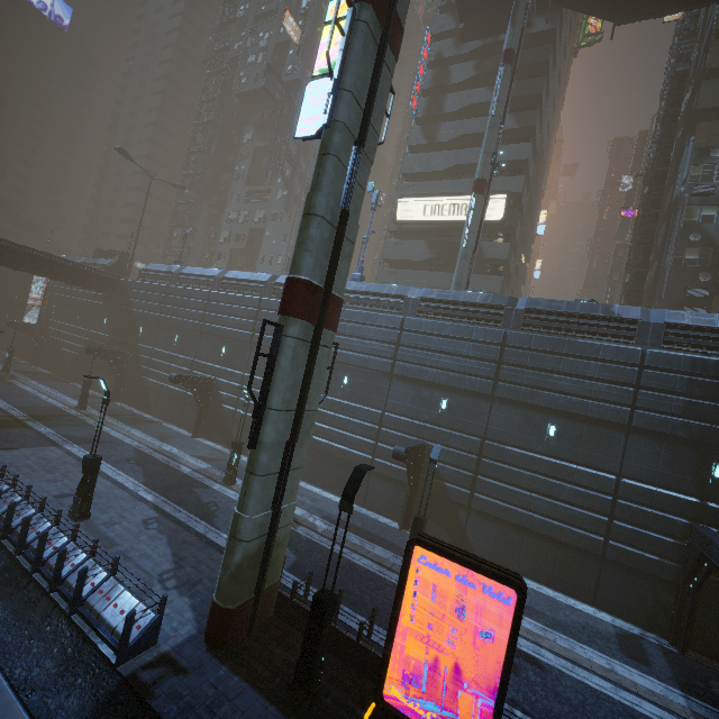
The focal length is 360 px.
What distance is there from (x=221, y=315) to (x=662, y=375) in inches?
1130

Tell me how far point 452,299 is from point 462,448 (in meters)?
8.63

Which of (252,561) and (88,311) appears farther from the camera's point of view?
(88,311)

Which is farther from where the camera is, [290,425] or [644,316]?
[644,316]

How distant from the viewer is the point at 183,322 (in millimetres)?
31703

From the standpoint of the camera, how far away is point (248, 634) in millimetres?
10375

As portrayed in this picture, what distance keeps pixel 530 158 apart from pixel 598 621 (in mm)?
34053

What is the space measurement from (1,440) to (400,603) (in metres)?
23.9

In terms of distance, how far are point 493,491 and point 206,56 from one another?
244 ft

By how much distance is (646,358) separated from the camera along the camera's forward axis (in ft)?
53.7

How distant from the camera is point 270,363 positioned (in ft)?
31.4

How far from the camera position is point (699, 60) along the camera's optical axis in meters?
27.5

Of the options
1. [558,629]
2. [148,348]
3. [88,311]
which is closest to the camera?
[558,629]

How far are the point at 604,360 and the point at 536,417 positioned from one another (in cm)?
413

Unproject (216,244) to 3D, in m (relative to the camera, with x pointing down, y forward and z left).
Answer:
(-16.92, 52.81, 21.04)

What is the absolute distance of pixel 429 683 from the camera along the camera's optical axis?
33.0 feet

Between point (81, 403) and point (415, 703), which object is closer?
point (415, 703)

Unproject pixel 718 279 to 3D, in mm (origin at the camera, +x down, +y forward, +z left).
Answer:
(-5649, 25281, -25242)

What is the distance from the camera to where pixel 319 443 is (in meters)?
23.7

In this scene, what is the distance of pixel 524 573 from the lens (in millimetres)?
17641

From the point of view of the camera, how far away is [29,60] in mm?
71438

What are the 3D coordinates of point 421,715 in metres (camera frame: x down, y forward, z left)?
(7.46, 7.54, -1.31)

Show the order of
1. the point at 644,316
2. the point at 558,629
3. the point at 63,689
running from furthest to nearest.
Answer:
the point at 644,316 → the point at 558,629 → the point at 63,689
